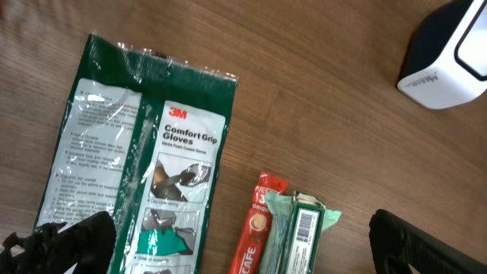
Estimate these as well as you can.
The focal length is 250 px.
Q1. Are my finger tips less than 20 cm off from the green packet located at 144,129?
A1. Yes

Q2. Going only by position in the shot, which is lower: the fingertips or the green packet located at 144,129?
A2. The fingertips

